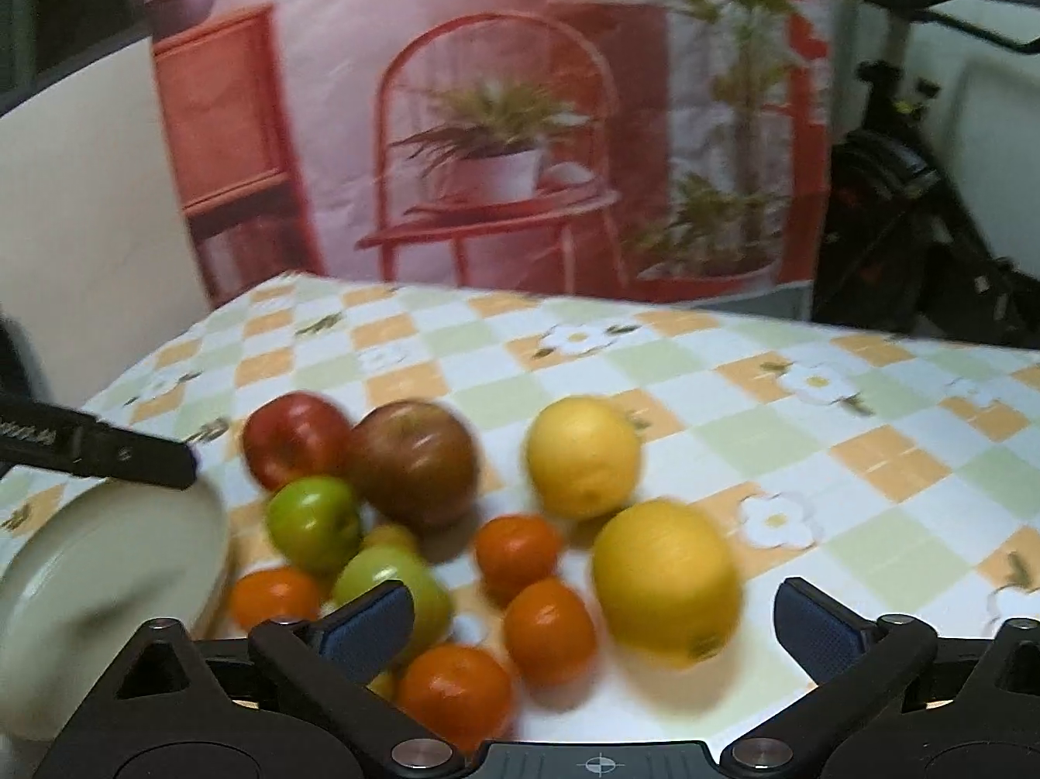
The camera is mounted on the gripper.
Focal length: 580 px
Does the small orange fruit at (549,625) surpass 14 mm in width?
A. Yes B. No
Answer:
A.
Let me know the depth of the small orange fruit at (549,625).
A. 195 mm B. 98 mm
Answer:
A.
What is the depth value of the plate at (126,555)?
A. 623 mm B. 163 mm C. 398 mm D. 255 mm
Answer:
D.
